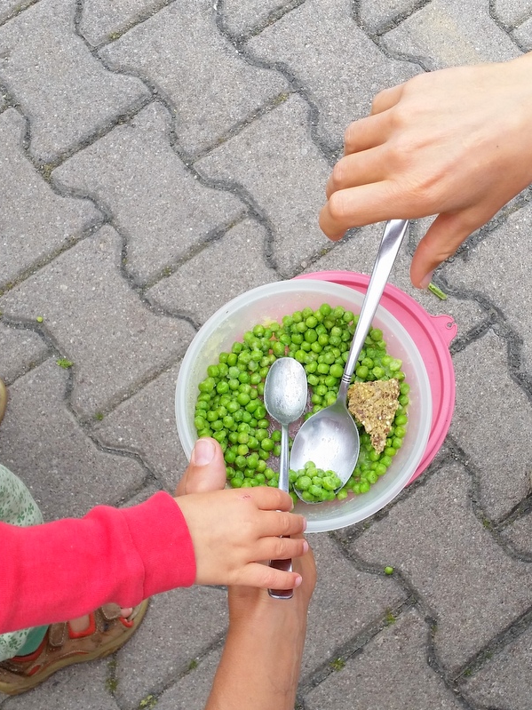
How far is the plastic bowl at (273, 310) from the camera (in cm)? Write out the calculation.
Edges: (174, 405), (432, 405)
Real span: about 16.3 cm
Apparent span = 432 - 174 = 258 px
Focal length: about 1140 px
Distance = focal length * real span / apparent span = 1140 * 16.3 / 258 = 72.0 cm
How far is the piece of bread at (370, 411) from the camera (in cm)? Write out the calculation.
Edges: (378, 380), (378, 453)
Real span: about 4.5 cm
Apparent span = 453 - 380 = 73 px
Distance = focal length * real span / apparent span = 1140 * 4.5 / 73 = 70.3 cm
